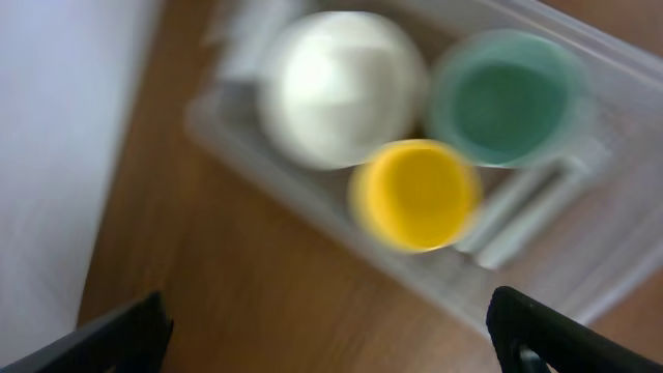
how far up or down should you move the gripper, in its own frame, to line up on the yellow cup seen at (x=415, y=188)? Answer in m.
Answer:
down: 0.035 meters
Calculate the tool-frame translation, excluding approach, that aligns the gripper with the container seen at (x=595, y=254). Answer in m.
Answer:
right: 0.223 meters, then down: 0.103 meters
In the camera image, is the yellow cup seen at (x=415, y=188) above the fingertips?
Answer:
yes
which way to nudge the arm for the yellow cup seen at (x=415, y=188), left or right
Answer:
right
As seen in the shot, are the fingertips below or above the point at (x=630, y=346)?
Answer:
above
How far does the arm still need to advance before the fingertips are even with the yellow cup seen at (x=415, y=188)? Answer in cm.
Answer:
14.7 centimeters
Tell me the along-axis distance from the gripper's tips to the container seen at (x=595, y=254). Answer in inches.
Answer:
6.2 inches
